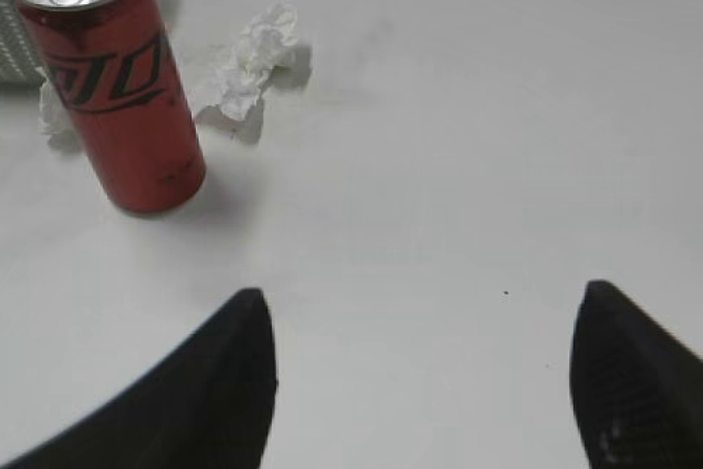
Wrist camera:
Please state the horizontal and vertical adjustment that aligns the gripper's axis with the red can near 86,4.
131 millimeters left; 29 millimeters up.
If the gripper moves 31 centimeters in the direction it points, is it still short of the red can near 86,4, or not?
No.
